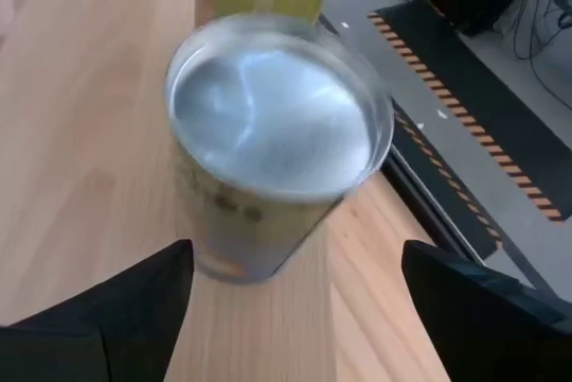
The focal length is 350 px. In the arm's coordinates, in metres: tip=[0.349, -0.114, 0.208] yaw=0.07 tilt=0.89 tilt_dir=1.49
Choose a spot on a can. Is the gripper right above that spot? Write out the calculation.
Can: at (279, 100)
Going straight down, the gripper lands at: (265, 301)
Offset right in the picture: about -0.013 m (as if seen from straight overhead; perspective puts the point's pixel right of the landing spot)
Offset up in the picture: about 0.038 m
Picture right, in the arm's axes = (cos(yaw), sin(yaw)) = (cos(0.07), sin(0.07)) = (0.998, 0.070)
Picture up, in the arm's axes = (-sin(yaw), cos(yaw)) = (-0.070, 0.998)
Move = offset right * picture right + offset up * picture up = -0.013 * (0.998, 0.070) + 0.038 * (-0.070, 0.998) = (-0.016, 0.037) m
New position = tip + move = (0.349, -0.114) + (-0.016, 0.037) = (0.333, -0.077) m
Distance to move = sqrt((-0.016)^2 + 0.037^2) = 0.040 m
Lined up (within 0.02 m)? 0.040 >= 0.02, so no
